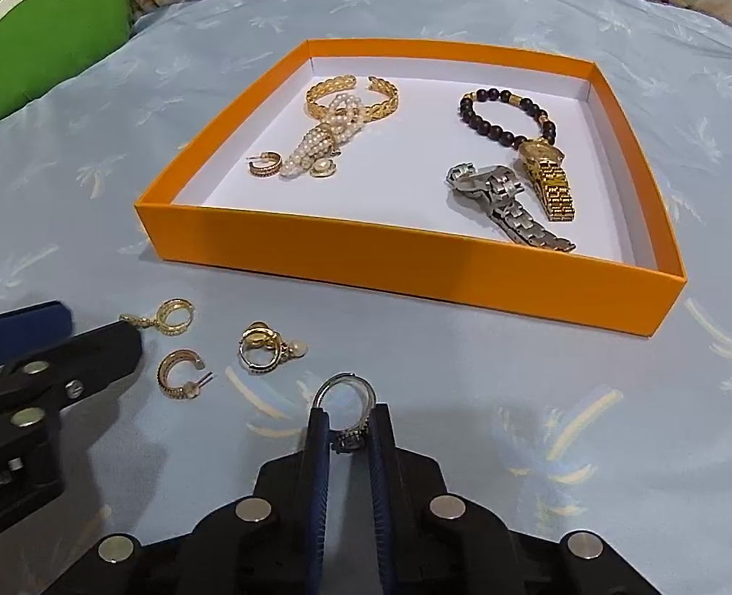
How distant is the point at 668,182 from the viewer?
20.5 cm

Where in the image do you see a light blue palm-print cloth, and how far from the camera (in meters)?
(707, 405), 0.120 meters

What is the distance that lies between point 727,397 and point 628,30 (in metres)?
0.360

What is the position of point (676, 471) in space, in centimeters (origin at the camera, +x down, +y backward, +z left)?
(5.3, -10.8, -9.8)

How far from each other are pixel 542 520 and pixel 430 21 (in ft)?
1.316

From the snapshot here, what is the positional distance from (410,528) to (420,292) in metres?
0.095

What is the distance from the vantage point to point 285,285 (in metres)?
0.169

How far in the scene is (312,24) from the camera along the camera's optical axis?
0.378 metres

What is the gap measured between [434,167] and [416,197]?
0.026 m

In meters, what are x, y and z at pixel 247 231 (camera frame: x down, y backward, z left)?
(-0.024, -0.157, 0.043)

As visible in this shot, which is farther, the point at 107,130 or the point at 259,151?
the point at 107,130

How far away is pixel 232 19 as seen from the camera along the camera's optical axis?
1.314 ft

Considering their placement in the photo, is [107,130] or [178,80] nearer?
[107,130]

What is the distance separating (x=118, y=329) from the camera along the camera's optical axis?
5.10 inches

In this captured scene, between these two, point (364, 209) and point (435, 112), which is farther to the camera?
point (435, 112)

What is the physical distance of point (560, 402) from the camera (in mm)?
129

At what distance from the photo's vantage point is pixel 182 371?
146mm

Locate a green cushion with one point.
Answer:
(14, 38)

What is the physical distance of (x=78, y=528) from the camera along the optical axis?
10.7 cm
